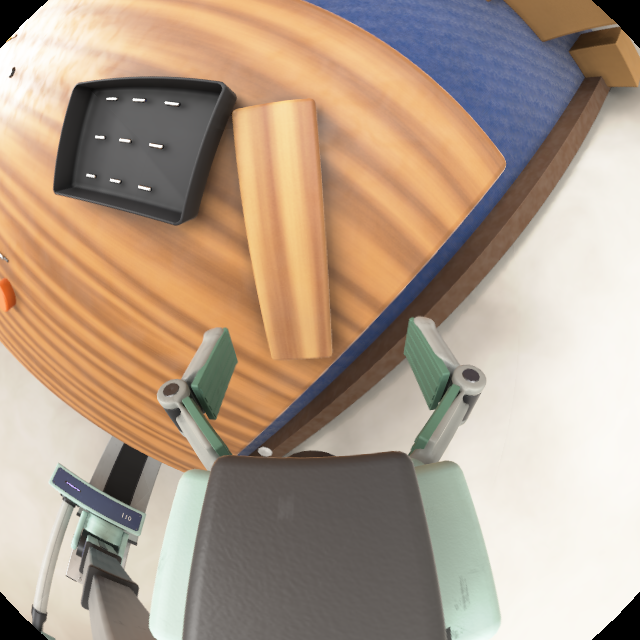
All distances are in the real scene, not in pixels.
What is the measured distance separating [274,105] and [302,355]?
248mm

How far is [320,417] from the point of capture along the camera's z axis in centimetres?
119.4

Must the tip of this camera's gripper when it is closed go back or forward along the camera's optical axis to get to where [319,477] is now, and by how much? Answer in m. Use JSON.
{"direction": "back", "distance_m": 0.106}

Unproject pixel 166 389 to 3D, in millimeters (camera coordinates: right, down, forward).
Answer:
(-64, 29, 89)

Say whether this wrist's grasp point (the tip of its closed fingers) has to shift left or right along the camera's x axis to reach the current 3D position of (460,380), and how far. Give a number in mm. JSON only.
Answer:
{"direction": "right", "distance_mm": 55}

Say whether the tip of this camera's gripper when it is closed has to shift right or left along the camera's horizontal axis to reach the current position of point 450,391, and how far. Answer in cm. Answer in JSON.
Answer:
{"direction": "right", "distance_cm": 4.9}

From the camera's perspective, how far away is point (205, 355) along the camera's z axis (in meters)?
0.11

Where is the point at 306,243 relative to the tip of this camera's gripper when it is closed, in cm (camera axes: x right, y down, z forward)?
(-1.1, -7.7, 7.7)

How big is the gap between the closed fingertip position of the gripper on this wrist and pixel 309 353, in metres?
0.14

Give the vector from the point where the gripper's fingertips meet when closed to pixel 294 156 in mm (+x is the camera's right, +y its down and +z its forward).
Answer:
(-20, -142, 37)

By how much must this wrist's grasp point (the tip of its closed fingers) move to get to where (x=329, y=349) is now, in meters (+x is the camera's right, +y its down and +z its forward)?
(0.011, 0.021, 0.139)

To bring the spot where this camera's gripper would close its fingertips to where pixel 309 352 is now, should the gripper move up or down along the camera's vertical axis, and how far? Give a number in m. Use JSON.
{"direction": "down", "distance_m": 0.025}

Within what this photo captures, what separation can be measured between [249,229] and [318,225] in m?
0.06

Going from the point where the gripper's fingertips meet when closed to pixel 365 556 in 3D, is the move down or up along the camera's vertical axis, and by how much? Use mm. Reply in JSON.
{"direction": "down", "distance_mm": 17}

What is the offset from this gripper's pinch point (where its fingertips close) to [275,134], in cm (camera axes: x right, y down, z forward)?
(-3.5, -15.9, 2.6)

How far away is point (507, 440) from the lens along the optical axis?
20.00 inches

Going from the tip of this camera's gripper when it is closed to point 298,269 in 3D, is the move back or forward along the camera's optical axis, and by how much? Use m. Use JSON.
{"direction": "forward", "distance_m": 0.090}

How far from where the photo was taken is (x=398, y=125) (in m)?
0.17

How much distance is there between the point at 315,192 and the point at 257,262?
8.1cm

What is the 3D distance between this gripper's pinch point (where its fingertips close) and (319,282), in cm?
10.7
